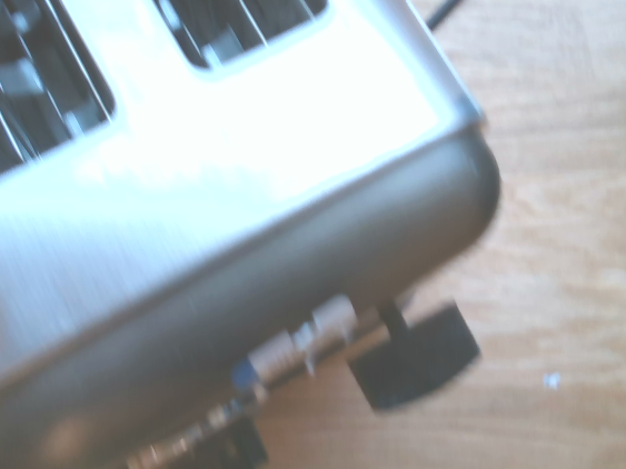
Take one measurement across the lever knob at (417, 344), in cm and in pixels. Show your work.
Real size: about 3.5 cm
Opposite edges: (354, 376), (464, 321)
Apparent size = sqrt((464 - 354)^2 + (376 - 321)^2) = 123 px
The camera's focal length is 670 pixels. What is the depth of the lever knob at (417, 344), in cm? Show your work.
Depth = focal length * real size / apparent size = 670 * 3.5 / 123 = 19.1 cm
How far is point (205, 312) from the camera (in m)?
0.143
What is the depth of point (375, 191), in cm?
14.8
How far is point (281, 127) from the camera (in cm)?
15.1
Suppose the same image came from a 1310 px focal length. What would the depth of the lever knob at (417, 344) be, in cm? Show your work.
Depth = focal length * real size / apparent size = 1310 * 3.5 / 123 = 37.3 cm
